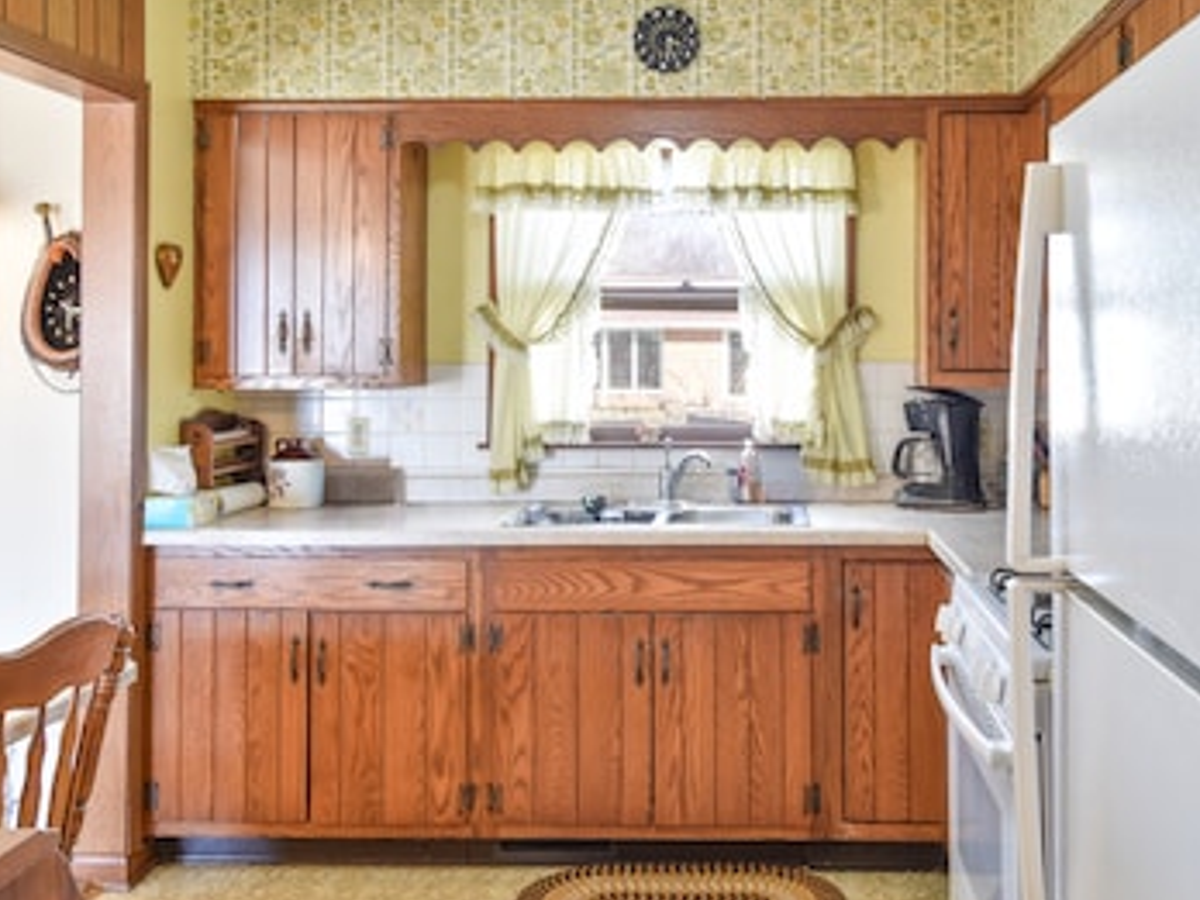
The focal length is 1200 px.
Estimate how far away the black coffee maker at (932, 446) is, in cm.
368.2
